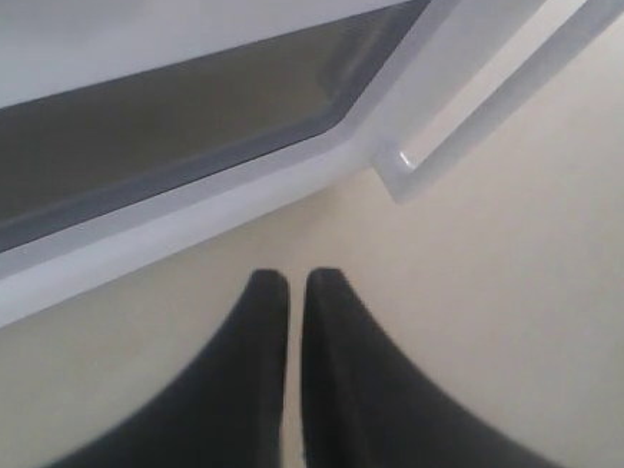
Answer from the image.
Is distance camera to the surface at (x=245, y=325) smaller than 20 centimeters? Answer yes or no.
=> Yes.
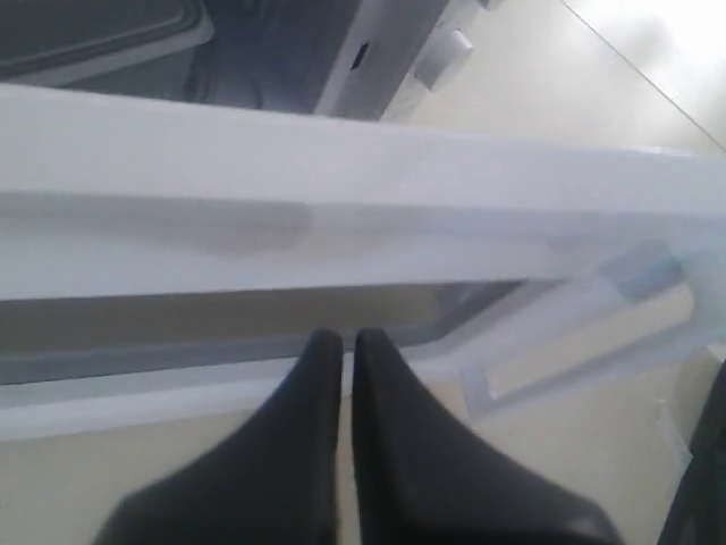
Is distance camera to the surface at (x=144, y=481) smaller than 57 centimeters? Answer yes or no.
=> Yes.
